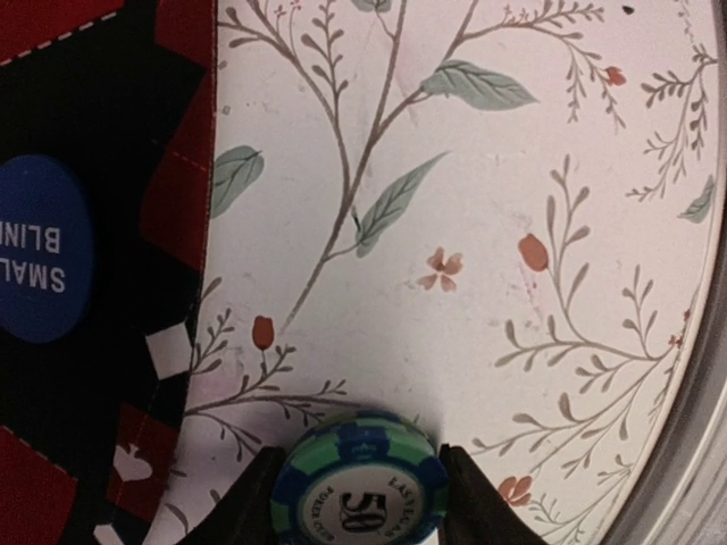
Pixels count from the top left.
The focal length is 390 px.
What distance is there between pixel (x=300, y=271) and pixel (x=688, y=273)? In centimeters, please. Format: JSON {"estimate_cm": 12.7}
Tell me the distance from the camera to pixel (x=651, y=494). In centimeters, please. Format: JSON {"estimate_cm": 12.9}
If I'm looking through this camera, how far away is pixel (x=465, y=435)? In centimeters, please. Format: JSON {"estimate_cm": 9.9}
Roughly how far is pixel (x=651, y=494) from pixel (x=44, y=443) in the actual scene? In centimeters, please. Format: JSON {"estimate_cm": 25.1}
What's the camera's distance to pixel (x=688, y=273)? In centimeters, please. Format: JSON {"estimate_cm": 10.0}
how about pixel (x=300, y=271), is it farther than 20 centimetres from the camera
Format: JSON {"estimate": false}
